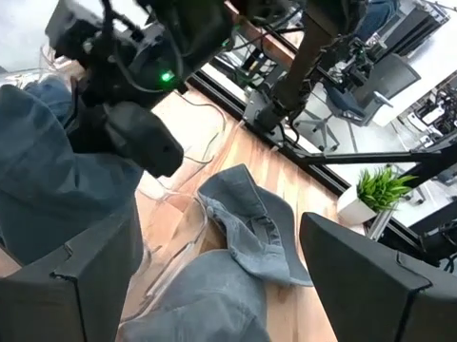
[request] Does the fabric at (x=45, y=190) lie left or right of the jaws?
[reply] left
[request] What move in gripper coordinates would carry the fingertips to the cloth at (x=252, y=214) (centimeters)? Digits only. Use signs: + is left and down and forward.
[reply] -7.2, 18.6, 36.8
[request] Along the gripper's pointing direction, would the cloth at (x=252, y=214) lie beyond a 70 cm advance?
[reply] no
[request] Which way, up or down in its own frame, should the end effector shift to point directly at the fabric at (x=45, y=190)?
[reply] down
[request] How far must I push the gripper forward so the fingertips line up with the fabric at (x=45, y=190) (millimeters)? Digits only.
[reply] 108
